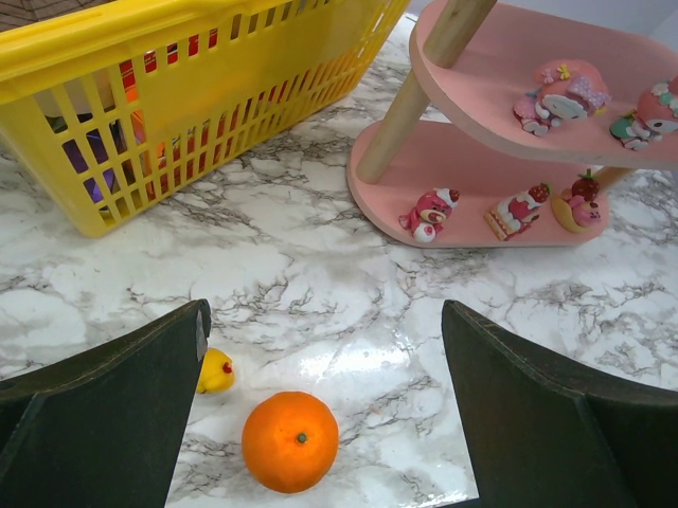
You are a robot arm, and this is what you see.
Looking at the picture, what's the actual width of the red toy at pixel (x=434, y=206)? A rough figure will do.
33 mm
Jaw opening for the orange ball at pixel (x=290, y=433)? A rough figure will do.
73 mm
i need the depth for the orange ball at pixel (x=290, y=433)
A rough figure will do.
304 mm
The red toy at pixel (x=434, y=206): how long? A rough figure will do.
62 mm
